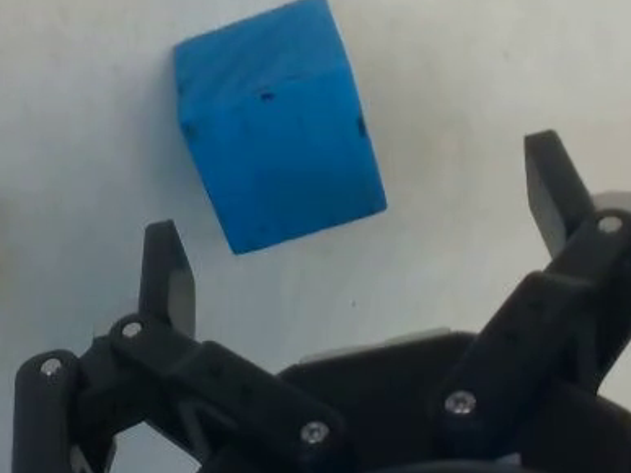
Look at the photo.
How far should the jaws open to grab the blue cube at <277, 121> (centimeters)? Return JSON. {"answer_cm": 4.9}
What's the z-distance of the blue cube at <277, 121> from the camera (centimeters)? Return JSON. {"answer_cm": 27.3}
